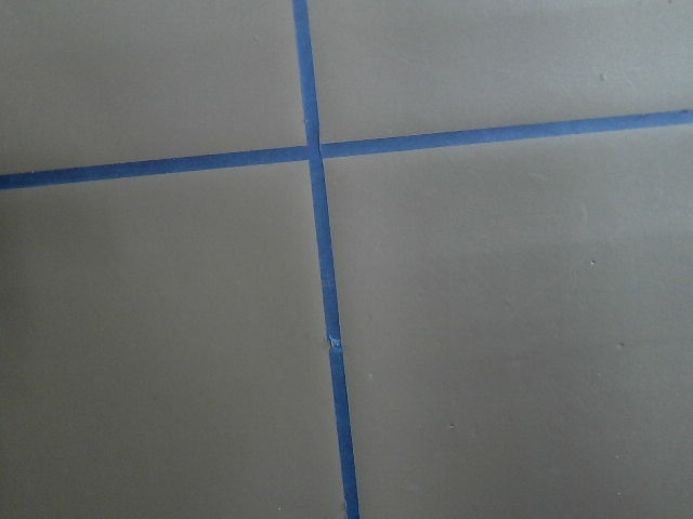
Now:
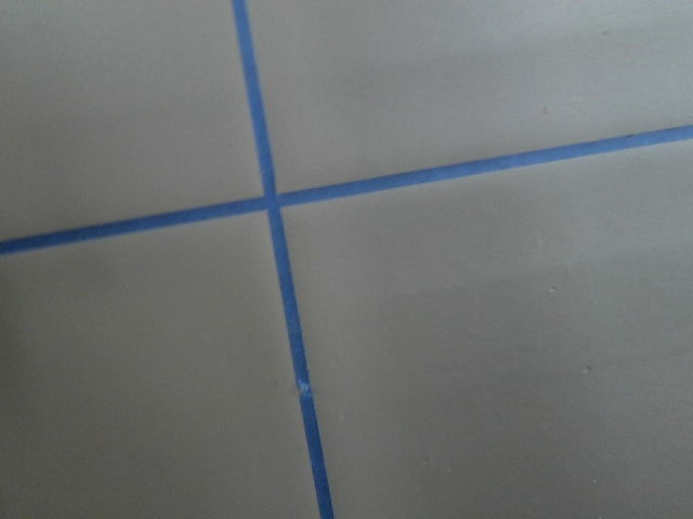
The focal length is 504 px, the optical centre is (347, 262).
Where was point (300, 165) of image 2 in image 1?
[346, 116]
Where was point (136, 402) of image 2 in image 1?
[165, 346]
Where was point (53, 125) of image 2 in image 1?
[96, 56]
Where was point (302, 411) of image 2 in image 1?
[331, 366]
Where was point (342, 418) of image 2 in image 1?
[370, 377]
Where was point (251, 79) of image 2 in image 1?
[303, 23]
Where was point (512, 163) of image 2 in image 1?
[563, 130]
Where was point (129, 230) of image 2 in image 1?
[167, 171]
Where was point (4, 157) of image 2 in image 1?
[44, 85]
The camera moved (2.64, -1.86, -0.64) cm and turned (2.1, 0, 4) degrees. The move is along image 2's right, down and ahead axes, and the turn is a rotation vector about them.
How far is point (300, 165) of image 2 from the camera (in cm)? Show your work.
In image 1: (346, 116)
Lens distortion: small
Corrected for the turn = (346, 116) rotated by (-2.1, 0, -4) degrees = (337, 136)
Shift in x = 337 - 300 = 37 px
Pixels from centre = 337 - 347 = -10 px
Depth = (focal length * move right - pixels from centre * move ahead) / shift = (504 * 2.64 - (-10) * (-0.64)) / 37 = (1330.56 - 6.4) / 37 = 1324.16 / 37 = 35.8 cm
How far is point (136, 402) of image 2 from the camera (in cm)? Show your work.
In image 1: (165, 346)
Lens distortion: small
Corrected for the turn = (165, 346) rotated by (-2.1, 0, -4) degrees = (171, 378)
Shift in x = 171 - 136 = 35 px
Pixels from centre = 171 - 347 = -176 px
Depth = (focal length * move right - pixels from centre * move ahead) / shift = (504 * 2.64 - (-176) * (-0.64)) / 35 = (1330.56 - 112.64) / 35 = 1217.92 / 35 = 34.8 cm
